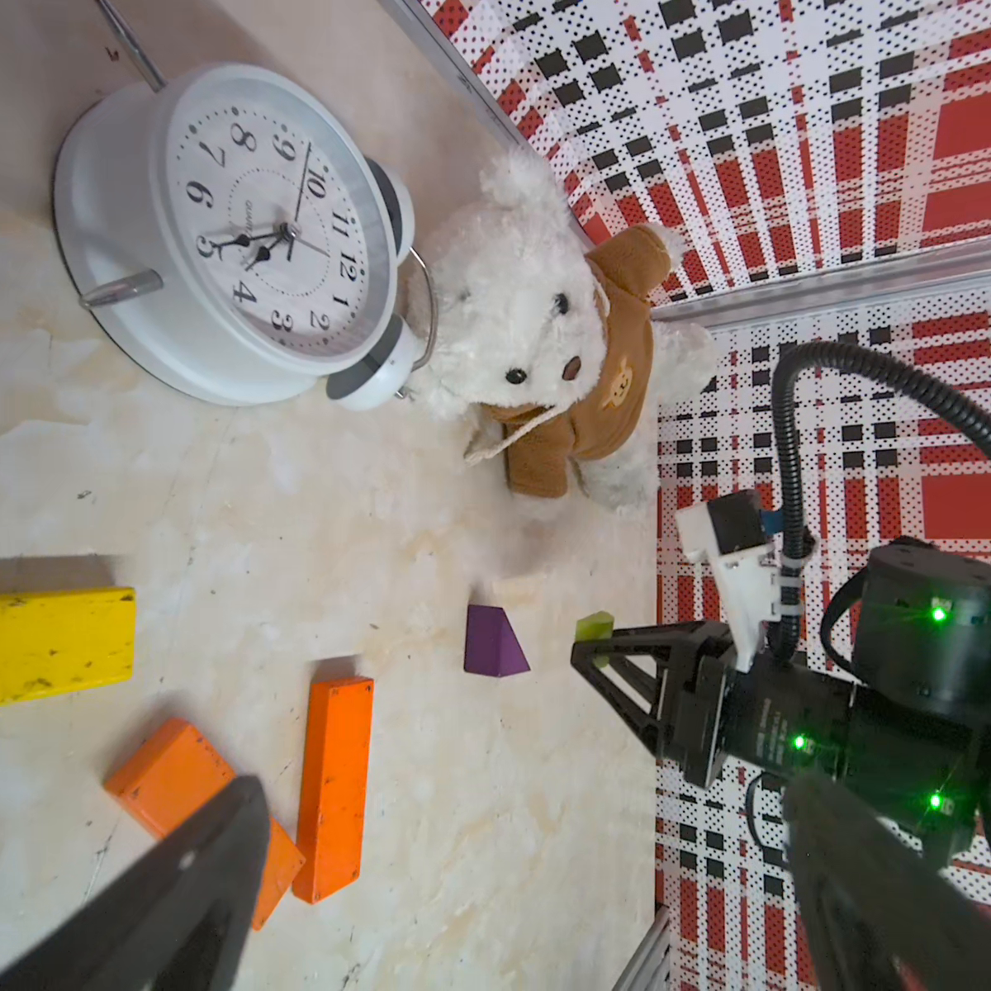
To reach the horizontal middle of the picture, the orange bar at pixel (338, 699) must slide right.
the on-screen vertical direction for getting the clock to the orange bar is down
The direction the clock must move sideways to be horizontally centred in the image is right.
